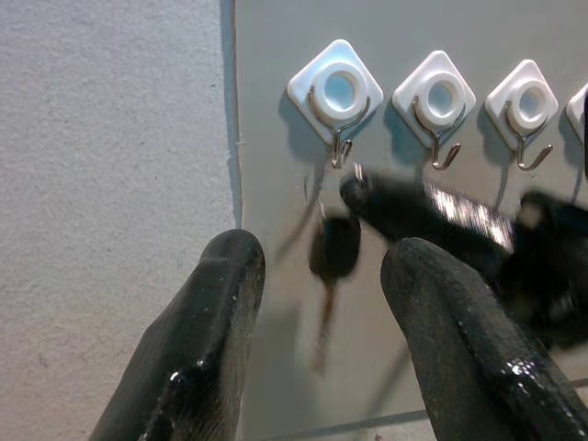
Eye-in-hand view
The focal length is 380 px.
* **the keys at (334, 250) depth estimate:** 21.0 cm
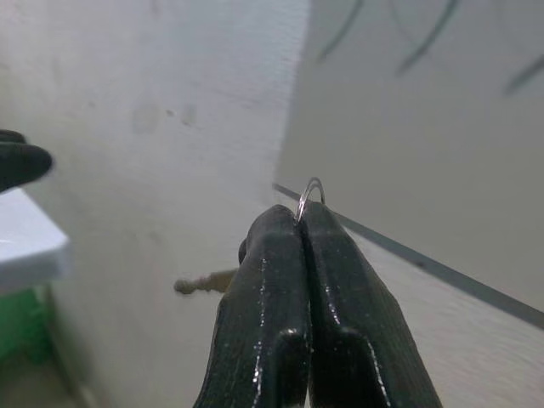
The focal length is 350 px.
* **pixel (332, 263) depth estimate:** 6.7 cm
